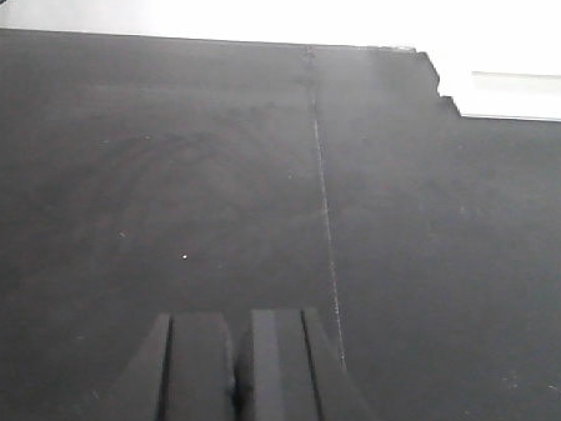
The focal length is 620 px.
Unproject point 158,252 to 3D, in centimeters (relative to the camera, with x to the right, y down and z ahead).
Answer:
(-7.8, 2.7, 38.9)

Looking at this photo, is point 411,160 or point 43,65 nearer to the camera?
point 411,160

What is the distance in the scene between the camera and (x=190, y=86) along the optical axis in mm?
627

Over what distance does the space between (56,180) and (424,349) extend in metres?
0.287

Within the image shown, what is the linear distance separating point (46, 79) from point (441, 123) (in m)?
0.394

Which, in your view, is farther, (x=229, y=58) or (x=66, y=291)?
(x=229, y=58)

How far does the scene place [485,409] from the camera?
0.305 m

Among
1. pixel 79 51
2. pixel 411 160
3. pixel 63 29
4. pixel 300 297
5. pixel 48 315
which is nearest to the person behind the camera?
pixel 48 315

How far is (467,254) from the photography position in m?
0.410

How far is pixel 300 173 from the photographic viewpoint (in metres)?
0.489

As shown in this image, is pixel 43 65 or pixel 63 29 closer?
pixel 43 65

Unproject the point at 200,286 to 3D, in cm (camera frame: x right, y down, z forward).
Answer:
(-4.7, 4.5, 36.4)

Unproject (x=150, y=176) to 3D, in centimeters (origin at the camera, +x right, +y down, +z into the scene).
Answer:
(-10.0, -2.6, 46.9)

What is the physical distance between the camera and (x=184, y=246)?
1.299ft

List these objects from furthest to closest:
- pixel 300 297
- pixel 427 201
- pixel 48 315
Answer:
pixel 427 201 → pixel 300 297 → pixel 48 315

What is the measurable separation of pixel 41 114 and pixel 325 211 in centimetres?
28.6

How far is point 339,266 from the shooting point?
39.0 centimetres

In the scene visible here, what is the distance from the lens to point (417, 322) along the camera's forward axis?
0.352 metres

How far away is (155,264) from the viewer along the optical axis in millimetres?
379

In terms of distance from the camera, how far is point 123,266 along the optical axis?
0.375 meters

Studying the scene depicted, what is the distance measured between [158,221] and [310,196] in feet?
0.376

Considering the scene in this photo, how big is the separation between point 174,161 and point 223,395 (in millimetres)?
413

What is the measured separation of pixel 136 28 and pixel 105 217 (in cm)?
42.3
